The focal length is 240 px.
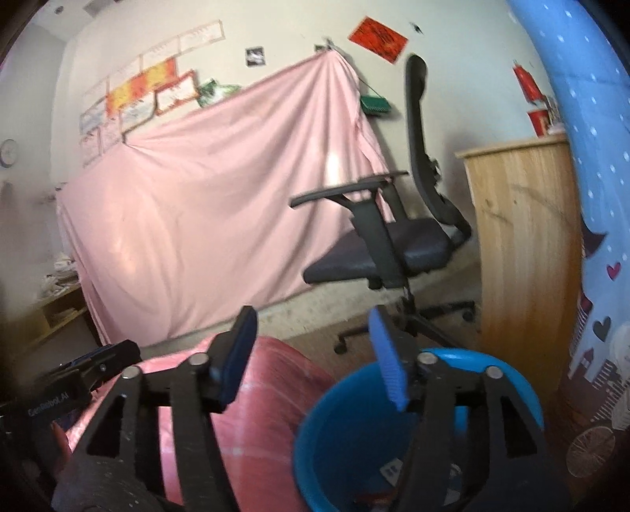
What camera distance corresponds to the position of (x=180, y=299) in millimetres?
1135

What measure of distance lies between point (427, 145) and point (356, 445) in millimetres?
1378

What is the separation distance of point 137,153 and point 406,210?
149.8cm

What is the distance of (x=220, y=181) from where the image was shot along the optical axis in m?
1.068

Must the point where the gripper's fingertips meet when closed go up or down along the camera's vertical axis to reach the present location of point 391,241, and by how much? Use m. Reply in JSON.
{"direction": "up", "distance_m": 0.060}

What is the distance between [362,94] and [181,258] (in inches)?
50.41

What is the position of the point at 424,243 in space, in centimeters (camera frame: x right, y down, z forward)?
(29.8, -2.1, 58.8)

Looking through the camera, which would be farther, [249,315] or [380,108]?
[380,108]

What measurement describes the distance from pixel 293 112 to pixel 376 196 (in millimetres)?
812

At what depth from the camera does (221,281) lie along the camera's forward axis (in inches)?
45.25

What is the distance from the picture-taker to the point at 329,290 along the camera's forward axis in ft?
4.147

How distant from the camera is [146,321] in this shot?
1.110 m

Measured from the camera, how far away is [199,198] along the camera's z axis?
3.518 feet

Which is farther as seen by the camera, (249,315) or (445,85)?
(445,85)

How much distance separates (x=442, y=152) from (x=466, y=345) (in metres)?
1.037

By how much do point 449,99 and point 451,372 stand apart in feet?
5.439

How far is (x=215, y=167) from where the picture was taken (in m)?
1.053

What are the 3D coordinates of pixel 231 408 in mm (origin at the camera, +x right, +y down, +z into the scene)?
(-89, 175, 218)

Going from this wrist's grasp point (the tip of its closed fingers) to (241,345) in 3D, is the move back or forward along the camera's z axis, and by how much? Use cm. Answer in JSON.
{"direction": "back", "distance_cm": 4.1}

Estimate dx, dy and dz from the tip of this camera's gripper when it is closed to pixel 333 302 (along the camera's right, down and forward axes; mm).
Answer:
(119, 236, 1150)

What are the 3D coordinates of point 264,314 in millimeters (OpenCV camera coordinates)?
(-252, 335, 1240)

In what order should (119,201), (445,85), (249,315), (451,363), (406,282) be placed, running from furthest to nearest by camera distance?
(445,85), (119,201), (406,282), (451,363), (249,315)

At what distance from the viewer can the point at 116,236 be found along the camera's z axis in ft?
3.337

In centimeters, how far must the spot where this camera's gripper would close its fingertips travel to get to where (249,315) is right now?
4.0

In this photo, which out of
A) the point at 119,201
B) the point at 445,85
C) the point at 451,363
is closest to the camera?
the point at 451,363

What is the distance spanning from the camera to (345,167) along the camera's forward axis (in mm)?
1093
